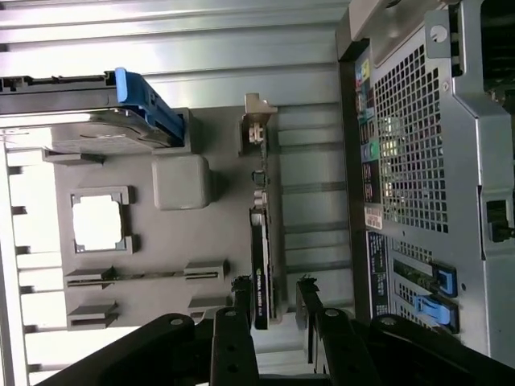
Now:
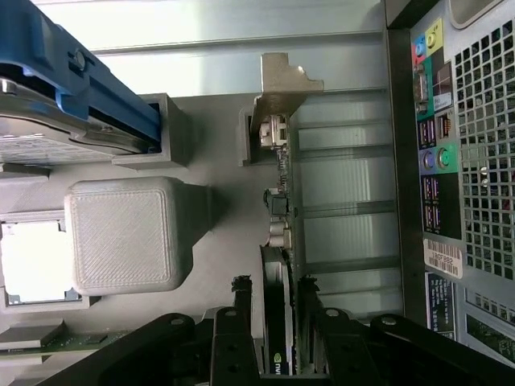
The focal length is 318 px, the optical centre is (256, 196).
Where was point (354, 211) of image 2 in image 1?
[317, 189]
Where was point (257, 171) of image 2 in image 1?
[248, 160]
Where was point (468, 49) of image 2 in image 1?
[380, 80]
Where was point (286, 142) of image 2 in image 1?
[262, 139]
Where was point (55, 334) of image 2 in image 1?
[107, 273]
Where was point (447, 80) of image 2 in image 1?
[371, 98]
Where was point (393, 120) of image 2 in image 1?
[343, 124]
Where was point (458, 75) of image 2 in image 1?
[376, 96]
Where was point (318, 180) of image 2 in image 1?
[292, 167]
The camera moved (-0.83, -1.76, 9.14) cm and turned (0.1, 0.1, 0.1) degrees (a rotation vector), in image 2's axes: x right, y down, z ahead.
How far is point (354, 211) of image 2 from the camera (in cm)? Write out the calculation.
Match in image 1: (317, 189)
Lens distortion: small
Without the rotation = (317, 189) rotated by (-0.1, -0.1, -0.1) degrees = (316, 189)
Shift in x = 316 - 354 = -38 px
Pixels from centre = 316 - 256 = 60 px
Depth = (focal length · move right - pixels from centre · move ahead) / shift = (318 · (-0.83) - 60 · 9.14) / (-38) = (-263.94 - 548.4) / (-38) = -812.34 / (-38) = 21.4 cm
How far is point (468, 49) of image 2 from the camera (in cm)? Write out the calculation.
Match in image 1: (380, 80)
Lens distortion: small
Without the rotation = (380, 80) rotated by (-0.1, -0.1, -0.1) degrees = (379, 80)
Shift in x = 379 - 468 = -89 px
Pixels from centre = 379 - 256 = 123 px
Depth = (focal length · move right - pixels from centre · move ahead) / shift = (318 · (-0.83) - 123 · 9.14) / (-89) = (-263.94 - 1124.22) / (-89) = -1388.16 / (-89) = 15.6 cm
